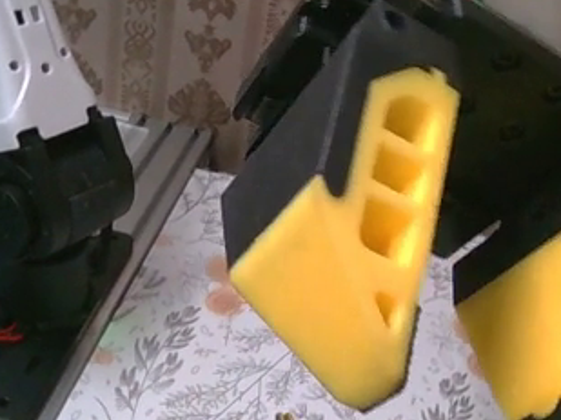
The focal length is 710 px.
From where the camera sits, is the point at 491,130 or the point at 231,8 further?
the point at 231,8

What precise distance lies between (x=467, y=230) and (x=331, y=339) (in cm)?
8.6

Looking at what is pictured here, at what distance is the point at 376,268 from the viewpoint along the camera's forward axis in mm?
124

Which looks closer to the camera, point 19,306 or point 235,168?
point 19,306

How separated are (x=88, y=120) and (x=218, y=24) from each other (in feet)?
1.023

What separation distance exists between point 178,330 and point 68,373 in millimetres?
84

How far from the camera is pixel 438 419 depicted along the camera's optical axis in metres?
0.479

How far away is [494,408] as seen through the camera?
0.495 metres

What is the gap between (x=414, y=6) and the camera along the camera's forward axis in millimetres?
153

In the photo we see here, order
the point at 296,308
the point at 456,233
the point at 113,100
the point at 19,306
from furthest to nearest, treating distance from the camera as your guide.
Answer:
1. the point at 113,100
2. the point at 19,306
3. the point at 456,233
4. the point at 296,308

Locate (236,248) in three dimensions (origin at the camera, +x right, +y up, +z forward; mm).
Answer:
(-9, -8, 146)

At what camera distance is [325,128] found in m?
0.128

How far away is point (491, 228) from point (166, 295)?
354 millimetres

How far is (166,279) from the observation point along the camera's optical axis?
0.552 m

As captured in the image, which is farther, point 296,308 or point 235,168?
point 235,168

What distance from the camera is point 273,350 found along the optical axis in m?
0.507

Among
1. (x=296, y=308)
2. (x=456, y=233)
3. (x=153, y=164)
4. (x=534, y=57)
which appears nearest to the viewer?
(x=296, y=308)

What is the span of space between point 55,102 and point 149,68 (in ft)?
1.135

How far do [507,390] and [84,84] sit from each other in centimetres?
33.2

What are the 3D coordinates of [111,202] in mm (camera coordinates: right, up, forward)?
(-102, 4, 430)

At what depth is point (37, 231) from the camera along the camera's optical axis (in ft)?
1.322

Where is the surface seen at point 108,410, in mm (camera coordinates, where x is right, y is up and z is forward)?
(-108, -125, 439)

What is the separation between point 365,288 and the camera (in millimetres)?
122
